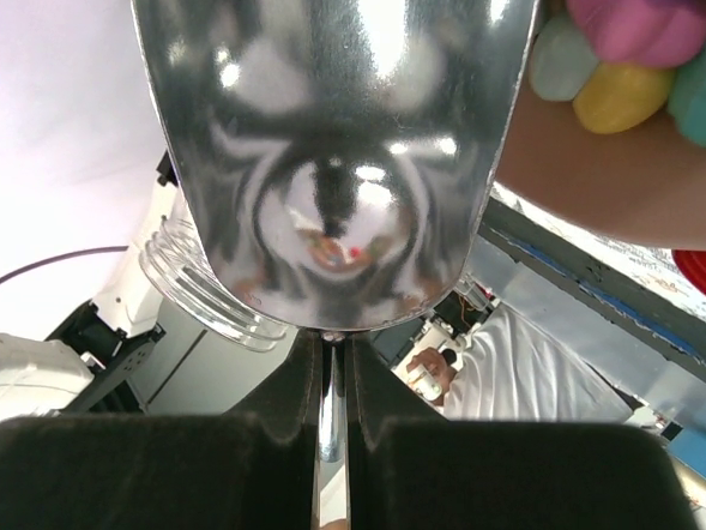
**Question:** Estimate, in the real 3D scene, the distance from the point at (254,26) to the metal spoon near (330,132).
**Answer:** The vector from the point at (254,26) to the metal spoon near (330,132) has a length of 20 millimetres.

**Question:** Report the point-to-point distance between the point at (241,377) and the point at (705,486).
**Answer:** Straight-line distance, the point at (241,377) to the point at (705,486): 3015 millimetres.

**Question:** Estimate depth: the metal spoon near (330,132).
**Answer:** From the viewpoint of this photo, the metal spoon near (330,132) is 80 millimetres away.

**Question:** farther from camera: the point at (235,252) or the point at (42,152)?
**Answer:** When the point at (235,252) and the point at (42,152) are compared by camera distance, the farther is the point at (42,152).

